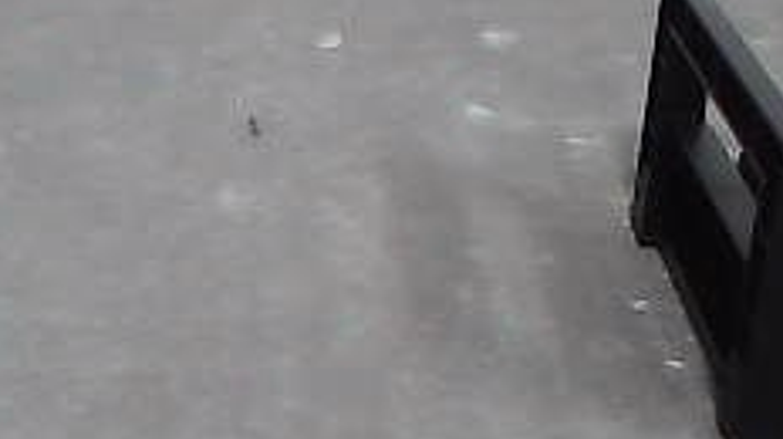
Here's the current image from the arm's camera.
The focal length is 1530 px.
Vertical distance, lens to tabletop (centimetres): 21.4
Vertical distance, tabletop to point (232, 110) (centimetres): 0.0
